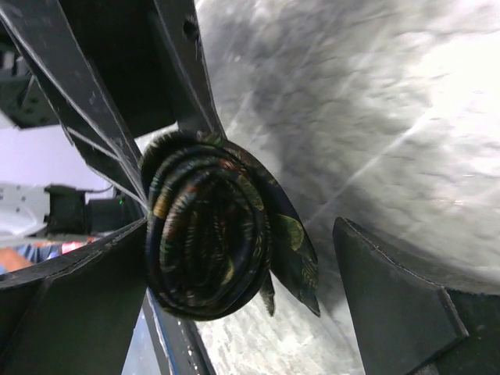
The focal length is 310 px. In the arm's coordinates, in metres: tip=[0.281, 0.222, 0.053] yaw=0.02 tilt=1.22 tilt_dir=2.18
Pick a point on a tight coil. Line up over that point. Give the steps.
Tight coil: at (224, 226)
Going straight down, the gripper lands at: (310, 219)
Error right in the picture: about 0.025 m (measured in the arm's xy plane; from this camera angle, the point appears left of the landing spot)
Error up in the picture: about 0.002 m
Picture right, in the arm's axes = (cos(yaw), sin(yaw)) = (cos(0.02), sin(0.02)) = (1.000, 0.020)
Picture up, in the arm's axes = (-sin(yaw), cos(yaw)) = (-0.020, 1.000)
Move = error right * picture right + error up * picture up = 0.025 * (1.000, 0.020) + 0.002 * (-0.020, 1.000) = (0.025, 0.003) m
Target = tip + move = (0.281, 0.222) + (0.025, 0.003) = (0.306, 0.225) m
Length of the move = sqrt(0.025^2 + 0.003^2) = 0.025 m
Lined up to begin with (within 0.02 m)? 0.025 >= 0.02, so no
